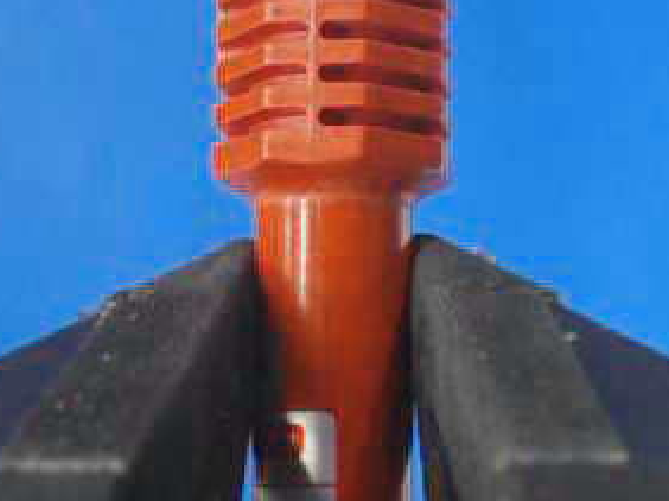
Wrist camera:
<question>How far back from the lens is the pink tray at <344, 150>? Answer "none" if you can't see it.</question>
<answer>none</answer>
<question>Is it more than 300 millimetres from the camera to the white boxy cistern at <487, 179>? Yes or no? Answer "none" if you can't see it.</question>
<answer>none</answer>
<question>How far is the ribbed collar at <328, 74> from me, looking through this camera? Answer "none" if you can't see it.</question>
<answer>150 millimetres</answer>
<question>Judging from the image, how far is the spot at pixel <660, 309> from the spot at pixel <378, 354>?</question>
<answer>171 millimetres</answer>
<question>How far does the camera sit from the spot at pixel <259, 293>?</question>
<answer>153 millimetres</answer>
